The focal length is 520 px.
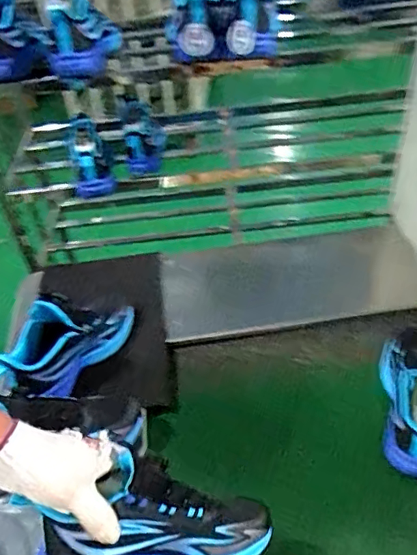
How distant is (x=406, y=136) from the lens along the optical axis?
1171mm

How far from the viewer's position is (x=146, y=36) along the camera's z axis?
3.647 ft

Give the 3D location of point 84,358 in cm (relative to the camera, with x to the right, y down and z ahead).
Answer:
(-20.5, 13.4, 85.8)

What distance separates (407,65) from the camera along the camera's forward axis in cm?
105.5

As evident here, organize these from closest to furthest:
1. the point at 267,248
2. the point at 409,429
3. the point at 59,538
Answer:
the point at 59,538 < the point at 409,429 < the point at 267,248

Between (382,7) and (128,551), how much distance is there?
1085 millimetres

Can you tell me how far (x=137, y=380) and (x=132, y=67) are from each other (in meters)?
0.793

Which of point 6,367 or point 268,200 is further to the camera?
point 268,200

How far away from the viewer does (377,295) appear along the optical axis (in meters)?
1.008

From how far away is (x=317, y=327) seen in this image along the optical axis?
0.915 meters

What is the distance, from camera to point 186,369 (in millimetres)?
920

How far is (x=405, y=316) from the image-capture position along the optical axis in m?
0.881

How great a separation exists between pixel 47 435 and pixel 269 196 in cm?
103.9

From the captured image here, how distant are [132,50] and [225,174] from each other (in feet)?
1.284

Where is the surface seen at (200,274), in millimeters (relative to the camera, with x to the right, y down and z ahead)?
(-15, -6, 1035)

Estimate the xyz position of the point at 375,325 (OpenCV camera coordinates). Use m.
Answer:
(0.289, 0.083, 0.890)

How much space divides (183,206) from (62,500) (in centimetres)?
101.6

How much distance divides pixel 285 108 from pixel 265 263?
17.94 inches

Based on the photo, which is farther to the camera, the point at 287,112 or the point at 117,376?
the point at 287,112

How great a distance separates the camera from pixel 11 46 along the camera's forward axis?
915 millimetres

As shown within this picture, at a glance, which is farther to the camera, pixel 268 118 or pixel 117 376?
pixel 268 118

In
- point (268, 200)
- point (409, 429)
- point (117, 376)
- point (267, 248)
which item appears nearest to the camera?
point (409, 429)

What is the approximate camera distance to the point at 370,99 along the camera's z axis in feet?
4.073
